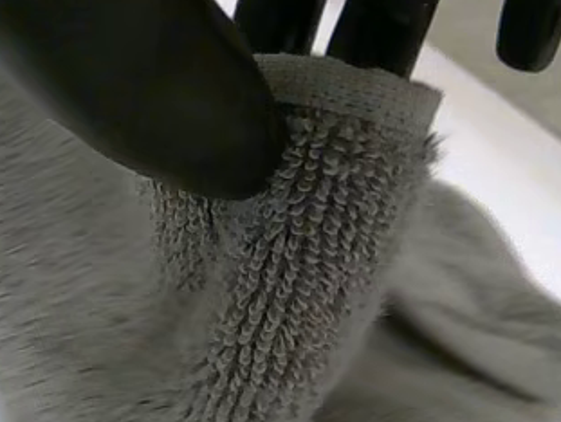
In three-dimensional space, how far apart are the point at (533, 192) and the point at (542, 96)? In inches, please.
Just about 8.1 inches.
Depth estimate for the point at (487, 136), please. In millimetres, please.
It's 629 millimetres away.
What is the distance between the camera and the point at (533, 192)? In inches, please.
Estimated at 21.8 inches.
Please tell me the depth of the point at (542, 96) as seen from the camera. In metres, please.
Roughly 0.720 metres from the viewpoint.
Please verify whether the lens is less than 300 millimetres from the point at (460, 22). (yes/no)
no
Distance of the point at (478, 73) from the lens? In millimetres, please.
Roughly 780 millimetres.
